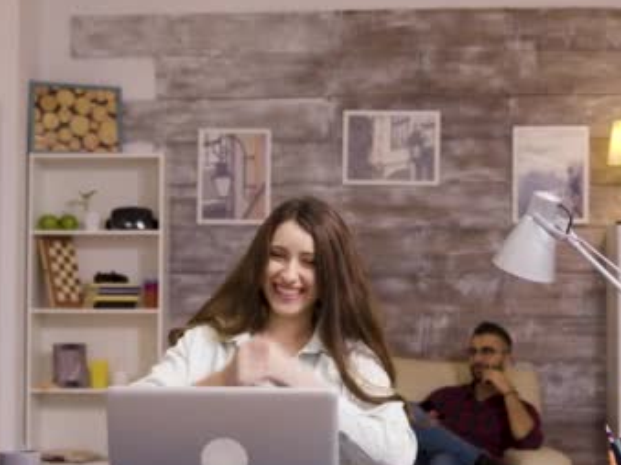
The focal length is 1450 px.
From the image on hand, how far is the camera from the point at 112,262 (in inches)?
272

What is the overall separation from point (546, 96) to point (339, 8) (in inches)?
41.6

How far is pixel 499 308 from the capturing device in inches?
265

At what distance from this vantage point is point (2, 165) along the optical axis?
6.69m

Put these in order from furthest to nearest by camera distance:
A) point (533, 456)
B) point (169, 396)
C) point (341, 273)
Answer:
point (533, 456) → point (341, 273) → point (169, 396)

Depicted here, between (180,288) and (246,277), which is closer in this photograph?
(246,277)

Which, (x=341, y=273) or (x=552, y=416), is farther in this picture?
(x=552, y=416)

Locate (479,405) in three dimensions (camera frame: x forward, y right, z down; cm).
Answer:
(612, 71, 73)

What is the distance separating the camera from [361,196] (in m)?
6.81

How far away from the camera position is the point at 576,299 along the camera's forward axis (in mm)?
6720

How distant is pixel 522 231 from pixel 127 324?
4.44 metres

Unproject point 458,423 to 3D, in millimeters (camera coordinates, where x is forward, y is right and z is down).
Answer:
(6091, 621, 801)

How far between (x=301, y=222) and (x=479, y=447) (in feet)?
10.7

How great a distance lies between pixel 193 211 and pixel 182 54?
76cm

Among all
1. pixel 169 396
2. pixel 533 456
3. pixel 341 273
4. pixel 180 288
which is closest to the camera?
pixel 169 396

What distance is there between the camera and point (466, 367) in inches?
252

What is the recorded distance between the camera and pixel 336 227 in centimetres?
293

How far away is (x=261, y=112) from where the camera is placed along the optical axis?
6873 millimetres

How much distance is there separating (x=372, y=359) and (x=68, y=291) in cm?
396

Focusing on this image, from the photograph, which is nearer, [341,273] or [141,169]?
[341,273]

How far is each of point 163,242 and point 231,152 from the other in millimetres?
546

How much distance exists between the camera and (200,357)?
3072 millimetres

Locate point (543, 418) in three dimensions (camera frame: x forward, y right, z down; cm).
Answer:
(668, 107, 85)
